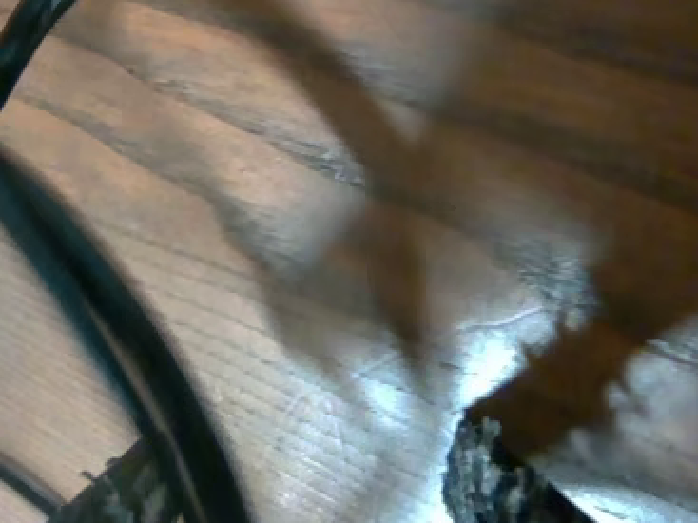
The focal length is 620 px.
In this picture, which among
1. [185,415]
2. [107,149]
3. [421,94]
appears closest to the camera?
[421,94]

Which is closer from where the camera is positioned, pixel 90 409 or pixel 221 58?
pixel 221 58

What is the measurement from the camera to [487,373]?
9.0cm

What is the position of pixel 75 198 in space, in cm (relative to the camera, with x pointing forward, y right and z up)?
(11.8, -5.4, 1.2)

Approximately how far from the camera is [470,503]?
0.285 feet

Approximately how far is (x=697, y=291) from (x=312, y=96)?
0.172ft

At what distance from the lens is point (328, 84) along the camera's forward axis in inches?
3.24

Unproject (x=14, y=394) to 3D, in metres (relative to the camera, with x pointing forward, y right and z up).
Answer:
(0.168, -0.096, -0.038)

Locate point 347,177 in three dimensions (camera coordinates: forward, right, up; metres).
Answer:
(0.087, 0.000, 0.012)

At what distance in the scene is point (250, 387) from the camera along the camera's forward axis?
0.116m

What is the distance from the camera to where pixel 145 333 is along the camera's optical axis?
125mm

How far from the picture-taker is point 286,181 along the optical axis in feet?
0.302

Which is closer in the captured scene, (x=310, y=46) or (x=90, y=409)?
(x=310, y=46)

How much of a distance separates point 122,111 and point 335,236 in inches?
1.71

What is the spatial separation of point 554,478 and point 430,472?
20 millimetres

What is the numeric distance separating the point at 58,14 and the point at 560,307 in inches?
3.57

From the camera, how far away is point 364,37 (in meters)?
0.077

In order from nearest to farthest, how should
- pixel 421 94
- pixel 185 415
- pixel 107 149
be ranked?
pixel 421 94 < pixel 107 149 < pixel 185 415

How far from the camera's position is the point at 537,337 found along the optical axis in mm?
83

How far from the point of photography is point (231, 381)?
0.387 ft

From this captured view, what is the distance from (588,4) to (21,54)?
0.095m

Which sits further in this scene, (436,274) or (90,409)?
(90,409)
